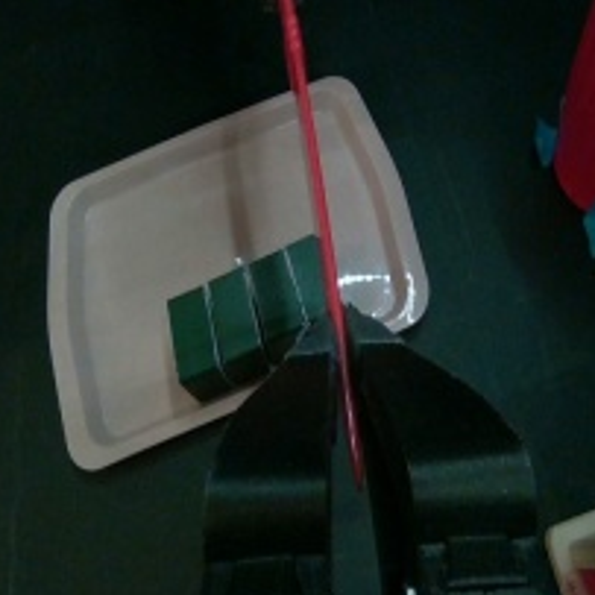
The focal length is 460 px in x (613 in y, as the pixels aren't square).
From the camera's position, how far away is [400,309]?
0.267 metres

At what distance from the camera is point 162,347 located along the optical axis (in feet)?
0.922

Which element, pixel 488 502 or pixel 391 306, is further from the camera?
pixel 391 306

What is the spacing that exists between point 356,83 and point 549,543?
251 mm

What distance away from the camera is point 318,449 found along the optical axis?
7.8 centimetres

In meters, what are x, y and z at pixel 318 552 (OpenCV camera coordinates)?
(0.003, 0.029, 0.072)

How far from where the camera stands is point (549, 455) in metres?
0.238

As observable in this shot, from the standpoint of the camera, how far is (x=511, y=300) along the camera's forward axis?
10.54 inches

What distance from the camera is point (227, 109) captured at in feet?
1.107

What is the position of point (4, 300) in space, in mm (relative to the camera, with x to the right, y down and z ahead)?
(-188, 1, 304)

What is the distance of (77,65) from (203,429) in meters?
0.251

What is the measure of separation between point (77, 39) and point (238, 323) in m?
0.261

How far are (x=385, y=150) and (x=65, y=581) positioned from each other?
260 millimetres

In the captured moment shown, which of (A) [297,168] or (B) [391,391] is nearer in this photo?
(B) [391,391]

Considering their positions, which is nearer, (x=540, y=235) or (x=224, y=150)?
(x=540, y=235)

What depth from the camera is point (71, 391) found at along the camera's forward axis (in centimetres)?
27.3

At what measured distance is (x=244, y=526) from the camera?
0.235 feet
